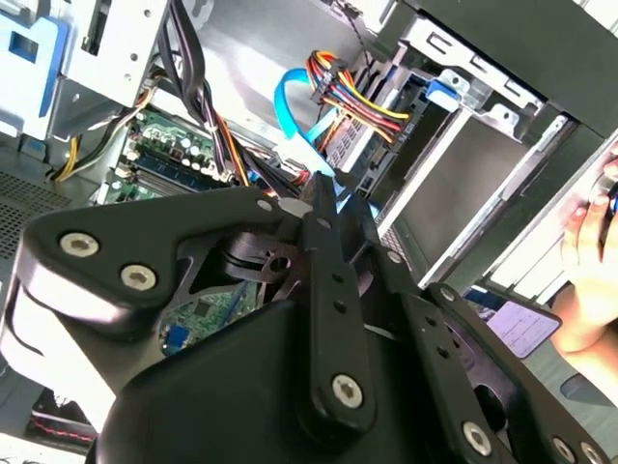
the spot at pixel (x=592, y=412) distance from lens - 1911 mm
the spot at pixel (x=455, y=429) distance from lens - 66 mm
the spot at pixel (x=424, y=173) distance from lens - 219 mm
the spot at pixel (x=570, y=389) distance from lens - 727 mm
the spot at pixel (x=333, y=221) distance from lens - 124 mm
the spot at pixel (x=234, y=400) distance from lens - 62 mm
